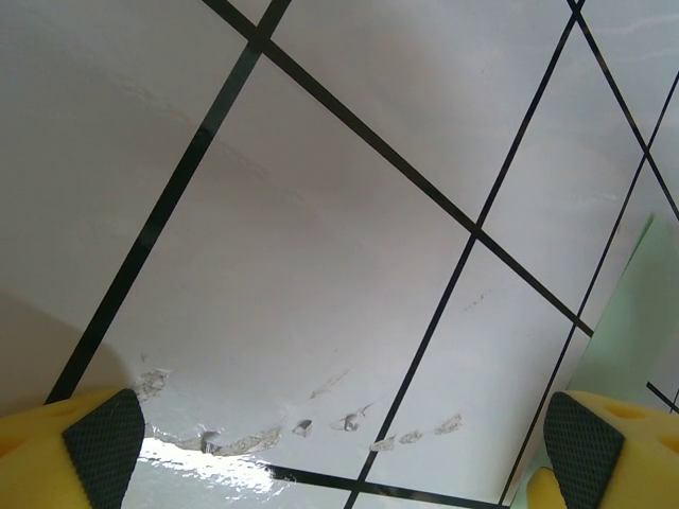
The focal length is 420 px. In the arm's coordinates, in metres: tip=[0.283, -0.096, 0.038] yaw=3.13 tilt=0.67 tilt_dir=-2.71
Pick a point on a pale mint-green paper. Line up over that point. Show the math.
Pale mint-green paper: pixel (638, 323)
Going straight down, the gripper lands at: (280, 361)
Gap right in the picture ≈ 0.243 m
Gap up in the picture ≈ -0.038 m, after correcting for the viewing angle (in raw pixels, the point is above the landing spot)
Picture right, in the arm's axes = (cos(yaw), sin(yaw)) = (cos(3.13), sin(3.13)) = (-1.000, 0.012)
Picture up, in the arm's axes = (-sin(yaw), cos(yaw)) = (-0.012, -1.000)
Move = gap right · picture right + gap up · picture up = 0.243 · (-1.000, 0.012) + (-0.038) · (-0.012, -1.000) = (-0.243, 0.041) m
New position = tip + move = (0.283, -0.096) + (-0.243, 0.041) = (0.040, -0.055) m
Distance to move = √((-0.243)² + 0.041²) = 0.246 m
Already lined up (within 0.02 m)? 0.246 ≥ 0.02, so no
